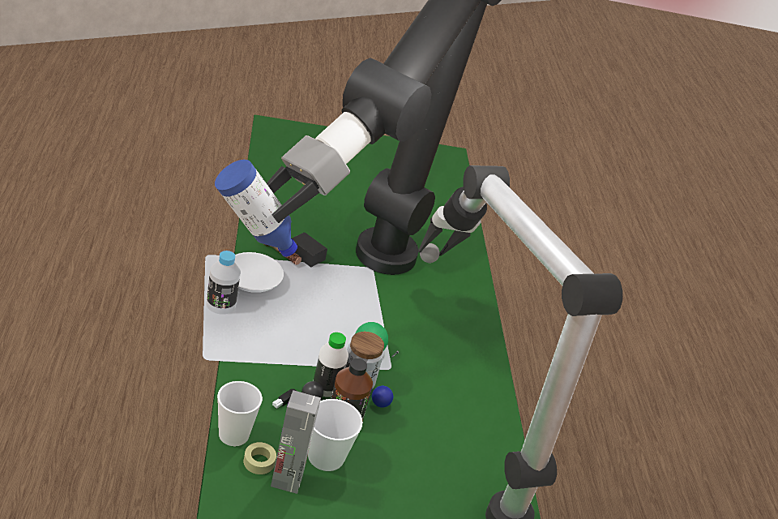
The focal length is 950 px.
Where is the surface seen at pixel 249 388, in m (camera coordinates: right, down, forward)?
(-0.237, 0.219, 1.615)

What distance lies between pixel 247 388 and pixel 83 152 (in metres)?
2.298

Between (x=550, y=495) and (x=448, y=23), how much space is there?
158.2cm

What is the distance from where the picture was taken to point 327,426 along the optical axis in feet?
5.401

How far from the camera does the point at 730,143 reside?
4.863m

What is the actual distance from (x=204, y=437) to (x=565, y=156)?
2387mm

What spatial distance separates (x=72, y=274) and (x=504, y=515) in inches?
77.44

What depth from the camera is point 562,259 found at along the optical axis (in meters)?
1.407

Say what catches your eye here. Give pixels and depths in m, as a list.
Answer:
- cup (335, 426): 1.647 m

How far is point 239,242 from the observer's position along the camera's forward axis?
81.13 inches

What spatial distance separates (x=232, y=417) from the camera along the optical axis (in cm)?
156.4

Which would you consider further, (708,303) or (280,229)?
(708,303)

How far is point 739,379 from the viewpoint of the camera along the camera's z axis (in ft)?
11.050

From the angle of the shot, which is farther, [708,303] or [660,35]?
[660,35]

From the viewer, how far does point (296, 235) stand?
2123mm

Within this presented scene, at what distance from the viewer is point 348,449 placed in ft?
5.227

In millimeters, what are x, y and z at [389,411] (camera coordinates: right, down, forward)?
(1, 280, 1759)
